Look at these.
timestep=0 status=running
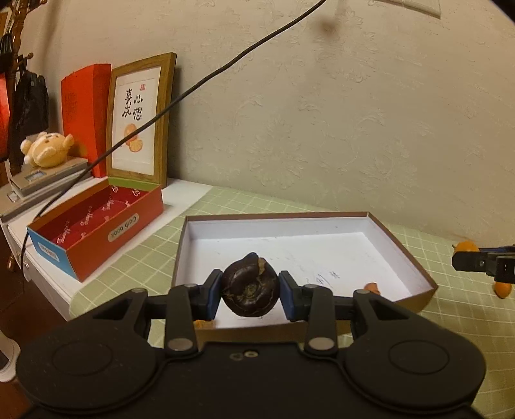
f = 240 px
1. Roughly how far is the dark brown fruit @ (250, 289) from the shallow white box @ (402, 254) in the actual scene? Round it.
29 cm
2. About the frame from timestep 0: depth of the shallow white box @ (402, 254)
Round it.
31 cm
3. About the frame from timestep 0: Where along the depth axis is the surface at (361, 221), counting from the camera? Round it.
41 cm
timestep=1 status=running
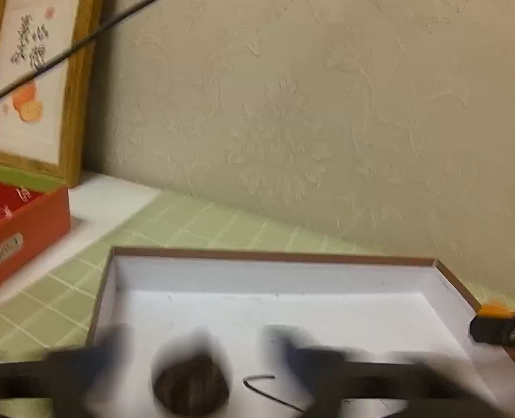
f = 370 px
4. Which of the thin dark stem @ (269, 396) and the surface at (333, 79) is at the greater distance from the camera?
The surface at (333, 79)
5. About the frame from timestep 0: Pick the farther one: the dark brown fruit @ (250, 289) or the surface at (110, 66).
The surface at (110, 66)
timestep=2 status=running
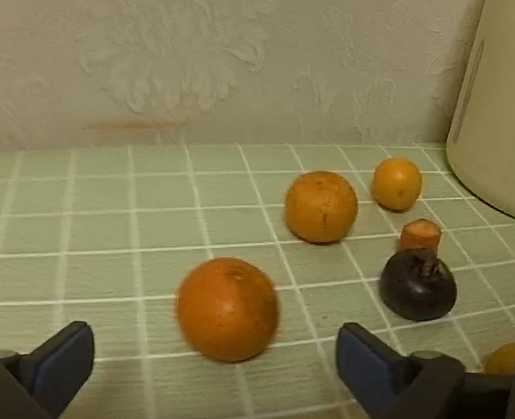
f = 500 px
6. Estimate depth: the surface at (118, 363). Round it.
19 cm
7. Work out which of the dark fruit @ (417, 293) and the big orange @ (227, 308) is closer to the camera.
The big orange
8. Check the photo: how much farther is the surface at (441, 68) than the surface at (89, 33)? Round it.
8 cm
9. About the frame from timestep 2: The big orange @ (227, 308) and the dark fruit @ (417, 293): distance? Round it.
9 cm
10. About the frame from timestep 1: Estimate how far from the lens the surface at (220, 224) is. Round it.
42 cm
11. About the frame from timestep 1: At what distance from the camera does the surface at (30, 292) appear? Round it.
26 cm
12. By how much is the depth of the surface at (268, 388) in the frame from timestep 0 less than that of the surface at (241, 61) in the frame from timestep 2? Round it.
29 cm
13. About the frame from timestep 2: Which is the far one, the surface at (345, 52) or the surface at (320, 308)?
The surface at (345, 52)
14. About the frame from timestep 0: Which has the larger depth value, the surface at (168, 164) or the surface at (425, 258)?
The surface at (168, 164)
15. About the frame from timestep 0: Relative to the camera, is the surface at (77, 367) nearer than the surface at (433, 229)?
Yes
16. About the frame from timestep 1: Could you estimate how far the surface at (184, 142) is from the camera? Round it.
49 cm
